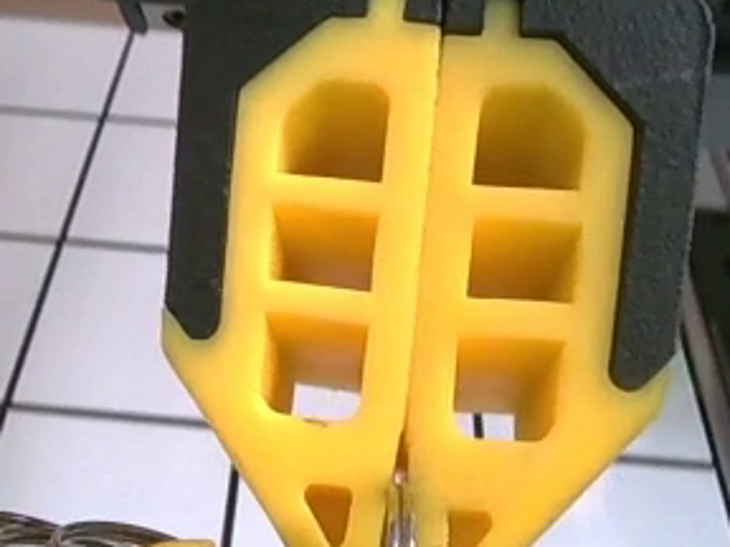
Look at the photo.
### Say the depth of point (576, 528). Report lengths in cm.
~40.6 centimeters

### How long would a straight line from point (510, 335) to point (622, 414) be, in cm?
~1.3 centimeters

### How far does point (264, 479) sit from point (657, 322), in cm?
~4.2 centimeters

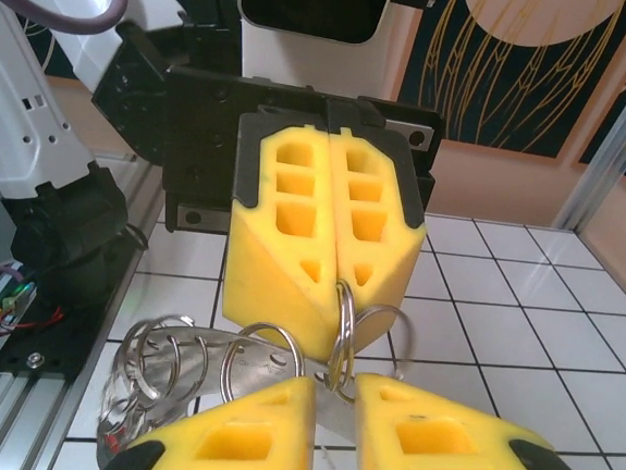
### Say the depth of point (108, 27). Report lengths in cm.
~22.5 centimeters

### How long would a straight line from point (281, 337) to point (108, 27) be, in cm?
~20.5 centimeters

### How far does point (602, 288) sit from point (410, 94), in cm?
~41.9 centimeters

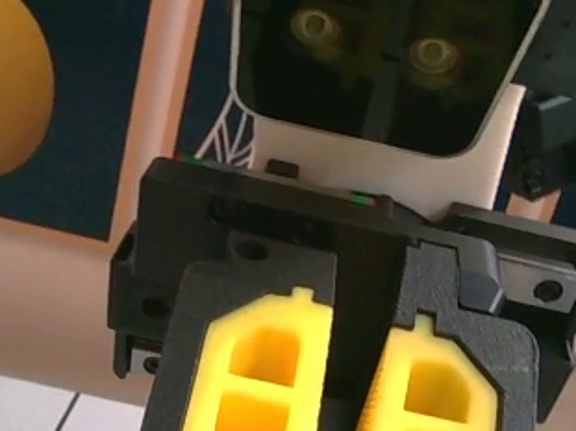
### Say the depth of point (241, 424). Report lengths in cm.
~11.1 centimeters

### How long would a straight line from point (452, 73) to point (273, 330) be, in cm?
~4.9 centimeters

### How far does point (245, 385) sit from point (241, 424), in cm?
~0.6 centimeters

